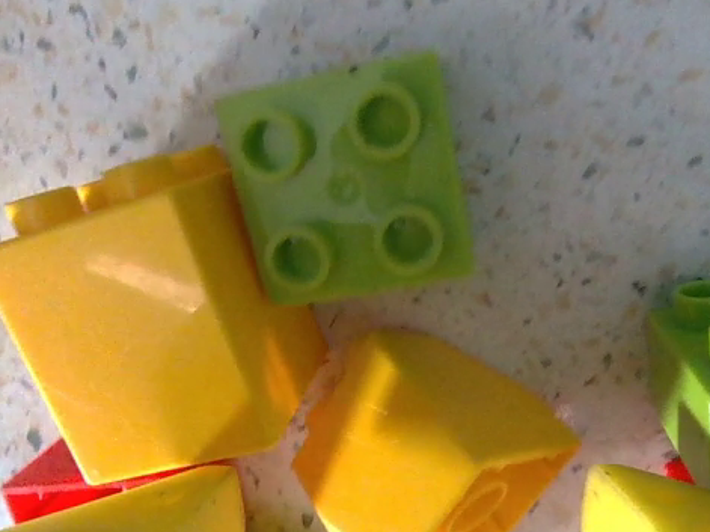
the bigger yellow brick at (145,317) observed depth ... 81 millimetres
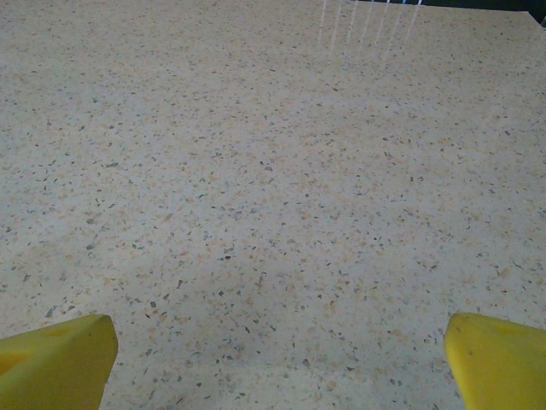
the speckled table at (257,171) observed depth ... 218 millimetres
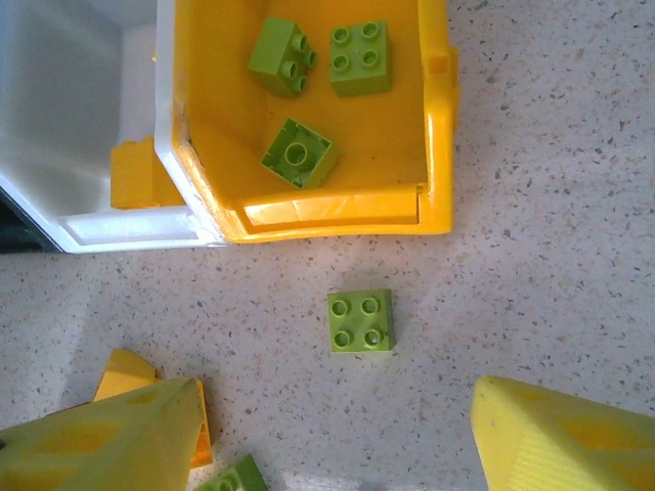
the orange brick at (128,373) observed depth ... 247 millimetres
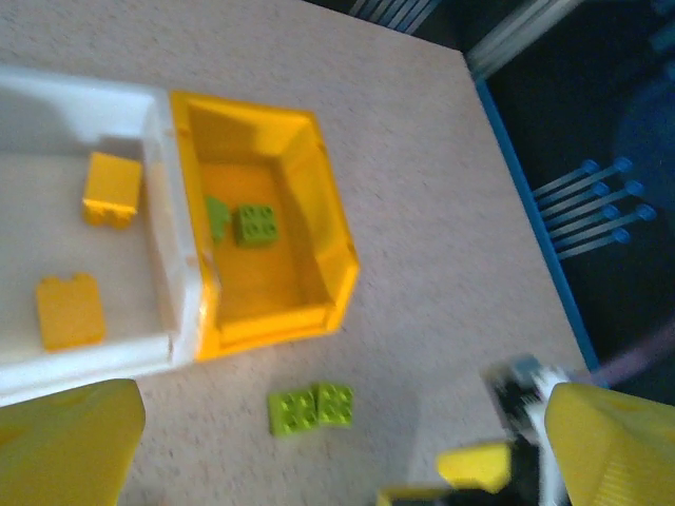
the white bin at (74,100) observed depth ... 252 millimetres
